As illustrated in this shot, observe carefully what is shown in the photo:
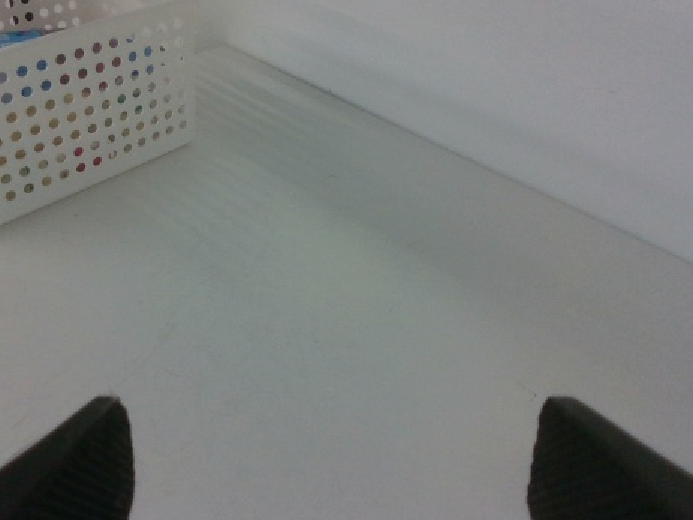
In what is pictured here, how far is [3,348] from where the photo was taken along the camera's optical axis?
1.402 feet

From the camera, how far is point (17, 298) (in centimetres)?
46.5

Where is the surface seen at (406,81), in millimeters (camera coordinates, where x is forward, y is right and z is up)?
(675, 58, 175)

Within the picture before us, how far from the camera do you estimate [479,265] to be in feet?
1.785

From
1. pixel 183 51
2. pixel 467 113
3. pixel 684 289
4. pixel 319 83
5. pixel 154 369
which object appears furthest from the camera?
pixel 319 83

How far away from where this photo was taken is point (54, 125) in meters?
0.515

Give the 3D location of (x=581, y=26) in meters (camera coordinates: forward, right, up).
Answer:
(0.541, 0.180, 0.180)

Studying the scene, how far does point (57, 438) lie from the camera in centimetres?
9.5

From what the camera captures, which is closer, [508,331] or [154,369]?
[154,369]

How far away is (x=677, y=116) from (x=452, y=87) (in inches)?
7.65

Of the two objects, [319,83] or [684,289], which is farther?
[319,83]

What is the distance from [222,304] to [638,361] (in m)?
0.289

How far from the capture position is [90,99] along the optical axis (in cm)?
52.8

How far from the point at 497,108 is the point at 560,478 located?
1.806 ft

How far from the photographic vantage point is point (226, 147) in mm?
655

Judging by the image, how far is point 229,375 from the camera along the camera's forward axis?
431 mm

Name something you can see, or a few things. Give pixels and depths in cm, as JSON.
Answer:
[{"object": "dustbin", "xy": [47, 126], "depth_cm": 50.8}]

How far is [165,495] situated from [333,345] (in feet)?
0.497
